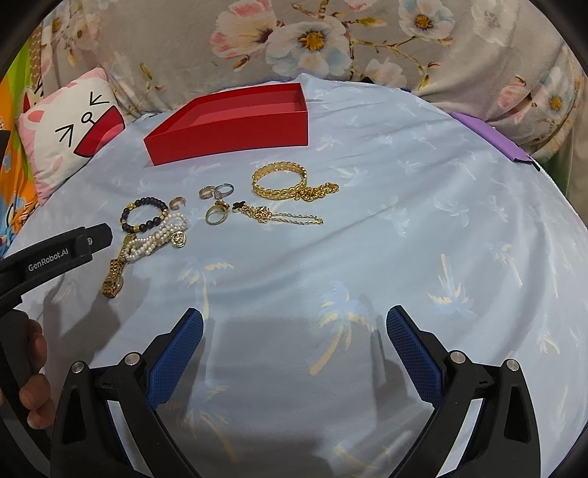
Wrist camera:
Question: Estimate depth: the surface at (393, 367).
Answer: 4.2 inches.

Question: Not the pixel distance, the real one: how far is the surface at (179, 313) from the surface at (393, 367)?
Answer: 5.4 inches.

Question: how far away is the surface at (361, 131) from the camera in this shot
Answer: 12.5 inches.

